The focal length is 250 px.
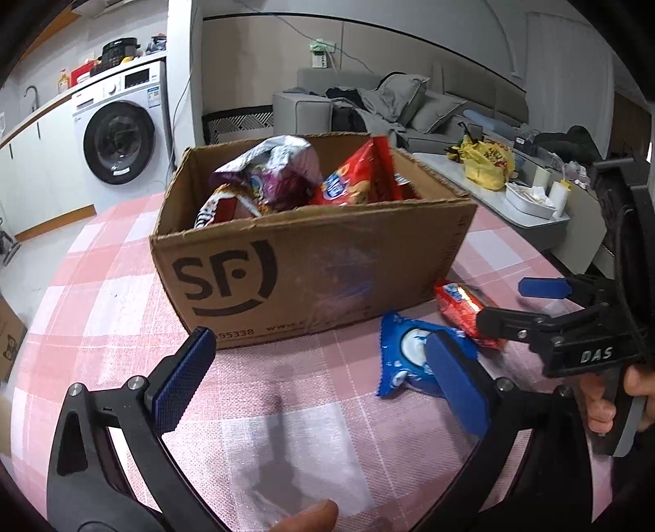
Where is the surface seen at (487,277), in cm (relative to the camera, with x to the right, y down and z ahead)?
(18.9, 2.3, 24.3)

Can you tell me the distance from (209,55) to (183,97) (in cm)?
70.6

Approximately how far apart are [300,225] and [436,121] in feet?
6.726

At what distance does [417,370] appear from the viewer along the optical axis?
0.475 ft

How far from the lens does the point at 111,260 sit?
9.29 inches

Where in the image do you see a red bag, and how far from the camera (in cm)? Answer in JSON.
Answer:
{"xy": [356, 180], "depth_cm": 14.7}

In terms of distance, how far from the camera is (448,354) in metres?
0.084

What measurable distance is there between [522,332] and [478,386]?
0.101 metres

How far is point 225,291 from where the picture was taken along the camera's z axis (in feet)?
0.446

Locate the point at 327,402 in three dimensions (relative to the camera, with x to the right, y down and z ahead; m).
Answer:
(0.003, 0.093, 0.143)

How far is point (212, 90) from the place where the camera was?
1.532m

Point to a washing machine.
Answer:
(121, 131)

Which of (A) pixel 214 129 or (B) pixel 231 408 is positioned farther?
(A) pixel 214 129

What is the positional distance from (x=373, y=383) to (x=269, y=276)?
0.327ft

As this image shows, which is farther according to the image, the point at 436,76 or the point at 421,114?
the point at 436,76

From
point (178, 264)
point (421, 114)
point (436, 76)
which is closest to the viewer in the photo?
point (178, 264)

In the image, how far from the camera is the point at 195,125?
126.6 centimetres

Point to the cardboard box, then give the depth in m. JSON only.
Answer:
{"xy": [311, 262], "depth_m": 0.140}

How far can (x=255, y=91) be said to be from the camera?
1.654m

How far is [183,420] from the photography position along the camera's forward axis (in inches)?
4.71

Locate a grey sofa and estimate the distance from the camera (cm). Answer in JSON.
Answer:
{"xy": [300, 114], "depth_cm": 111.4}
